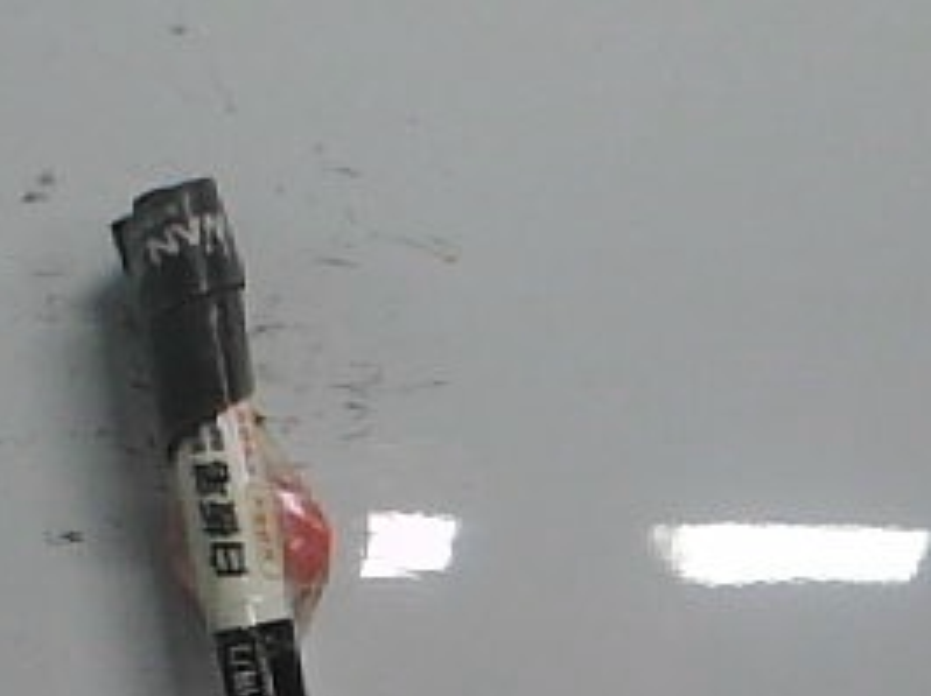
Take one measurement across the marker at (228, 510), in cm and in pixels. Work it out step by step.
True size ≈ 1.7 cm
Edges: (181, 521), (273, 500)
Apparent size = √((273 − 181)² + (521 − 500)²) = 94 px
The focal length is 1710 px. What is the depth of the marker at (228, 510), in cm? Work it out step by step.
Depth = focal length × true size / apparent size = 1710 × 1.7 / 94 = 30.9 cm
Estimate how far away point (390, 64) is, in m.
0.336
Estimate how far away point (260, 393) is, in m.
0.329
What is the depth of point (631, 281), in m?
0.333
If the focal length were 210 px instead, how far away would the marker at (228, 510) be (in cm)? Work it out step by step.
Depth = focal length × true size / apparent size = 210 × 1.7 / 94 = 3.8 cm
